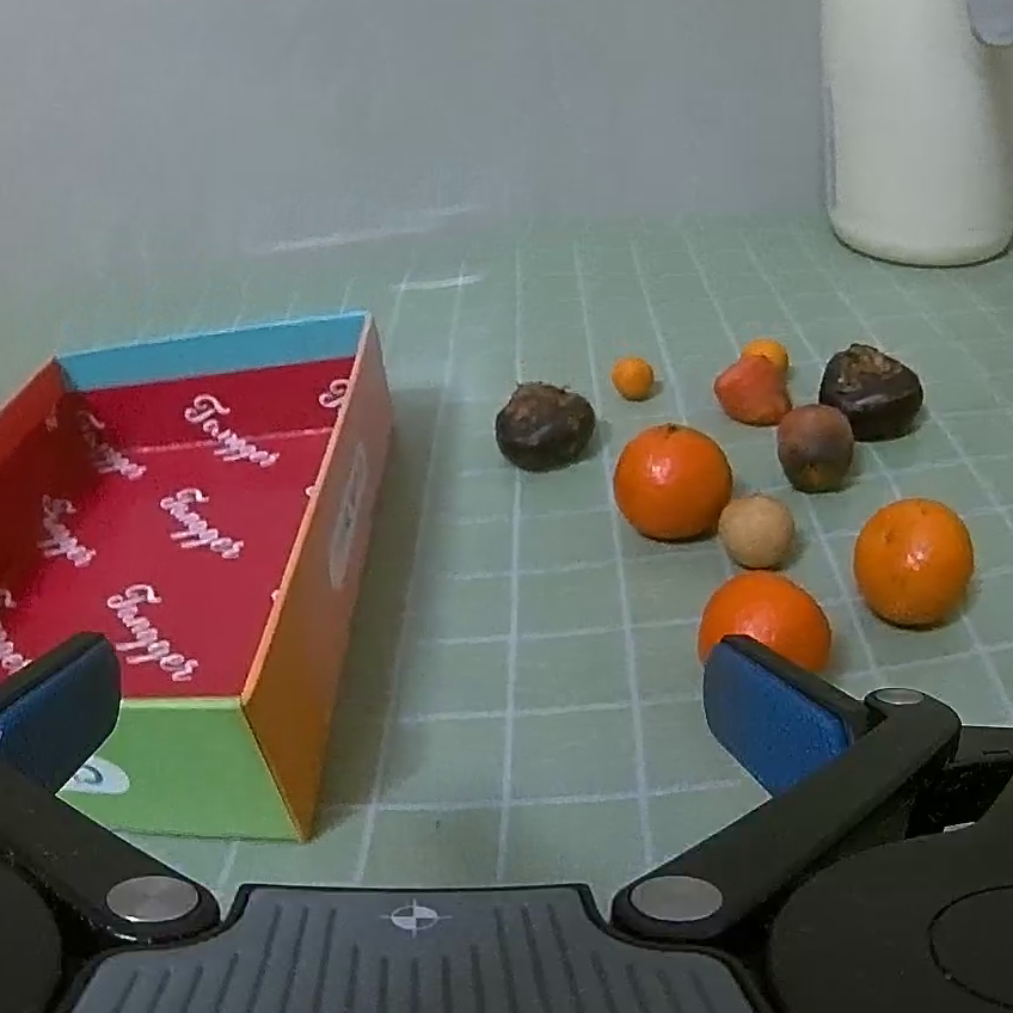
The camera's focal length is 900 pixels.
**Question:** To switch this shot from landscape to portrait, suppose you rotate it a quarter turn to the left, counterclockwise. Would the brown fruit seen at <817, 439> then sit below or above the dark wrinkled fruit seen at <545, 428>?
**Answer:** above

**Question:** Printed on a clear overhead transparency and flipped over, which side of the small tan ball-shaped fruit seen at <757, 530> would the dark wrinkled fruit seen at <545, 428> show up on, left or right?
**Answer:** right

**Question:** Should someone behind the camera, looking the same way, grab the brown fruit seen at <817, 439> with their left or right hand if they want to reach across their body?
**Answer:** left

